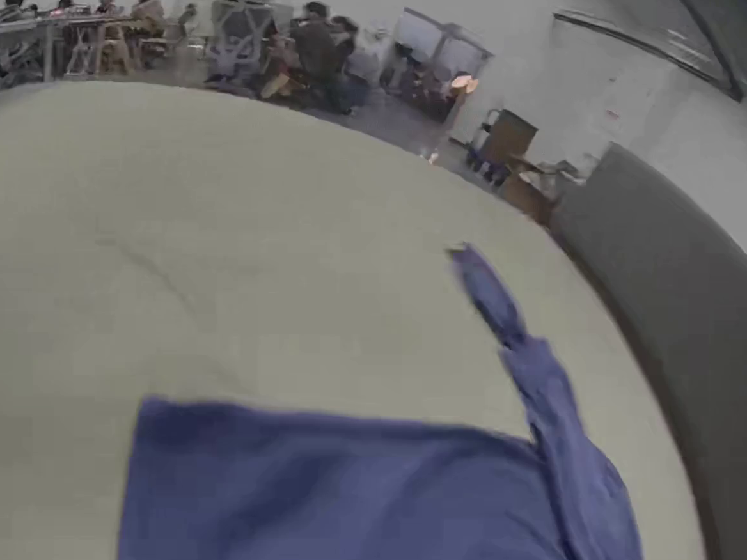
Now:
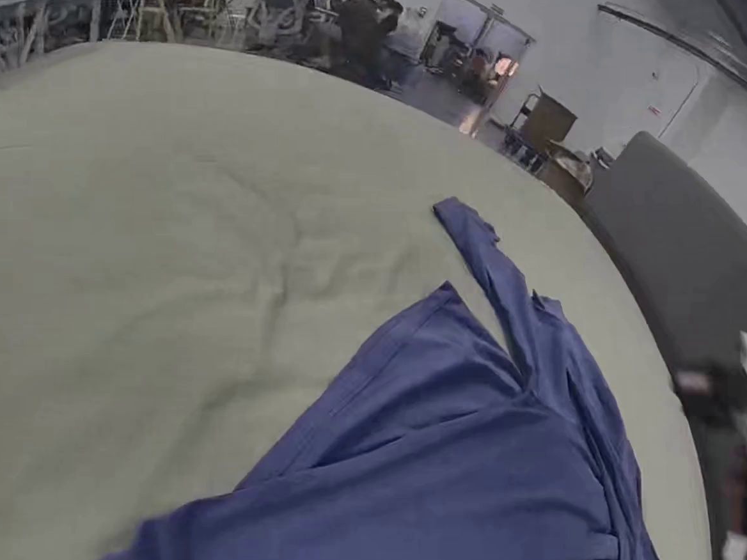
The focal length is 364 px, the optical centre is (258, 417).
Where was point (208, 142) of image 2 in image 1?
[124, 216]
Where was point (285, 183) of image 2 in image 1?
[213, 271]
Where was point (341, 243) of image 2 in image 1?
[281, 360]
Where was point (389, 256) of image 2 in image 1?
[345, 367]
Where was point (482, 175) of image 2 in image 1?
[456, 213]
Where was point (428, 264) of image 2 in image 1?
[396, 367]
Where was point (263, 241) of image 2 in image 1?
[174, 377]
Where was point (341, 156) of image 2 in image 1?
[291, 216]
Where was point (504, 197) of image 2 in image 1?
[482, 239]
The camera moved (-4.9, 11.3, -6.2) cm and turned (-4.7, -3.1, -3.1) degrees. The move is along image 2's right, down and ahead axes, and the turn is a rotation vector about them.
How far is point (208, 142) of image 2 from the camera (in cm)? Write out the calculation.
In image 1: (124, 216)
Lens distortion: too large to triangulate
Estimated depth: about 39.5 cm
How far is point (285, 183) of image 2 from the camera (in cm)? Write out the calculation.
In image 1: (213, 271)
Lens distortion: too large to triangulate
Estimated depth: about 37.6 cm
